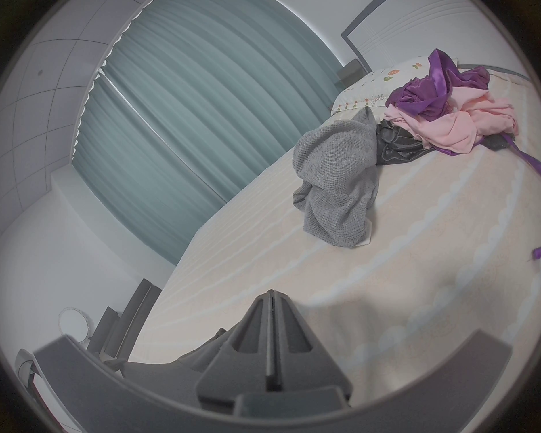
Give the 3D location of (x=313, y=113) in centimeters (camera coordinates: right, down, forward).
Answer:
(38.8, -92.4, 115.5)

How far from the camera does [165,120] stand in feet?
3.634

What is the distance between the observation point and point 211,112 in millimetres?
1119

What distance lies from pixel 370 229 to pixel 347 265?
0.054 metres

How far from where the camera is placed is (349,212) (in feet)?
0.538

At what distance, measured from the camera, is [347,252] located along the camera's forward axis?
0.179m

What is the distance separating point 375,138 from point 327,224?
208 millimetres

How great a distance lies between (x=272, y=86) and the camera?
1.028 meters

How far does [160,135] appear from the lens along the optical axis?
117.9 cm

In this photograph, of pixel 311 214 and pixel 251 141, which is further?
pixel 251 141

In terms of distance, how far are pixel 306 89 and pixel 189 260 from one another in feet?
5.211

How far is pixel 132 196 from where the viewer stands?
1520 mm

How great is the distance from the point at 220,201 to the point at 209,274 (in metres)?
1.236

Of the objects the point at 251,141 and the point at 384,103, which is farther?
the point at 251,141

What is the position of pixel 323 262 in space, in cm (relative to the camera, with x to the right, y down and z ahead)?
(7.4, 6.3, 19.5)

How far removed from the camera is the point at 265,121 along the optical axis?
3.889 ft

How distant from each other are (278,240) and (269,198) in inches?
10.03

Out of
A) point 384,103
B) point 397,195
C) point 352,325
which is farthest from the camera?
point 384,103

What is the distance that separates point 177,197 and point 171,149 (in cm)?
54.5

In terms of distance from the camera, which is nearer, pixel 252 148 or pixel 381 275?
pixel 381 275

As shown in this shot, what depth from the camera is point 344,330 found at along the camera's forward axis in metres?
0.116

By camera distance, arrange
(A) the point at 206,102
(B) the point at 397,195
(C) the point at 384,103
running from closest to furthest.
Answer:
(B) the point at 397,195 → (C) the point at 384,103 → (A) the point at 206,102

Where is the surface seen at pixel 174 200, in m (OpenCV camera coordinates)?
(-1.144, -0.195, 1.581)
